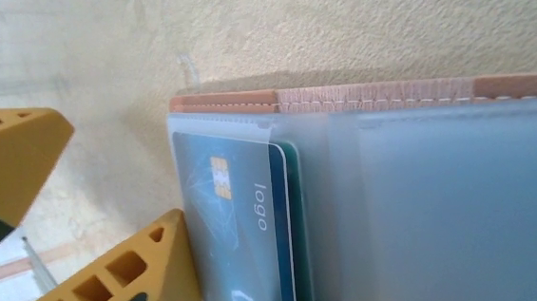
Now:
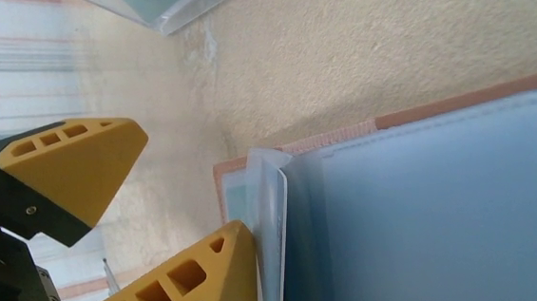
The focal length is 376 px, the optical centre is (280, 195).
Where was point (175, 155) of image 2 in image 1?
[108, 97]
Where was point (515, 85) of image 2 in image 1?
out of view
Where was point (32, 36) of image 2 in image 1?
out of view
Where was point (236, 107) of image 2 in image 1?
[197, 14]
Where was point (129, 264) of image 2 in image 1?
[56, 240]
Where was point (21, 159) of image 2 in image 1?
out of view
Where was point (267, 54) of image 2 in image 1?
out of view
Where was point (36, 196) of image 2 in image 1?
out of view
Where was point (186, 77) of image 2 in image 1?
out of view
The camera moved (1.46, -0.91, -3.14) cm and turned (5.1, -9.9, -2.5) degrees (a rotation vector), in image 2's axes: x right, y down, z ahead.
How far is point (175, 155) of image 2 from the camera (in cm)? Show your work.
In image 1: (108, 97)
Lens distortion: small
Without the rotation = (108, 97) rotated by (-5.1, 9.9, 2.5) degrees = (187, 131)
Parallax in y = 131 - 155 = -24 px
Pixels from centre = 131 - 195 = -64 px
Depth = (focal length * move down - pixels from centre * move ahead) / parallax = (376 * (-0.91) - (-64) * (-3.14)) / (-24) = (-342.16 - 200.96) / (-24) = -543.12 / (-24) = 22.6 cm
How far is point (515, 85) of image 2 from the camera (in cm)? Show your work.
In image 1: out of view, so can't triangulate
Depth by eye: about 6.2 cm
